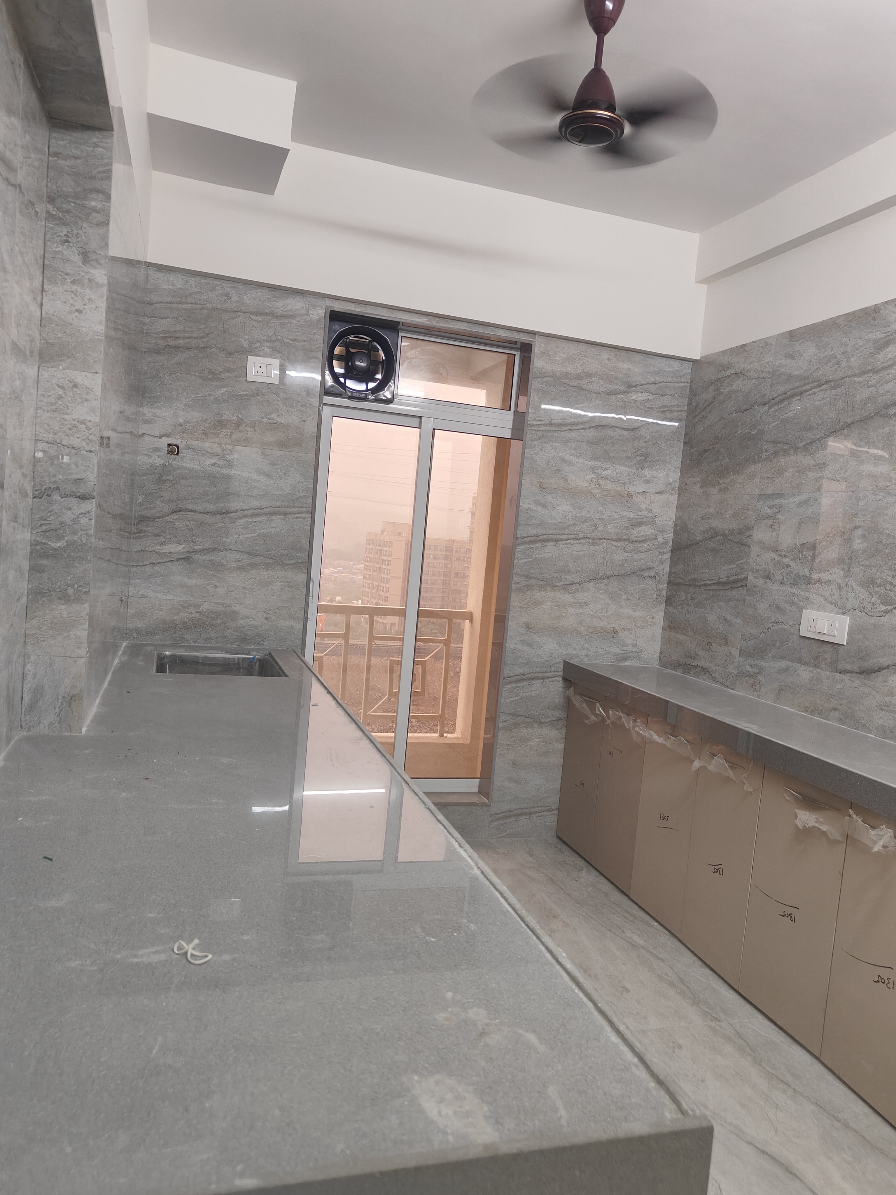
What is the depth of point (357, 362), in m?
3.35
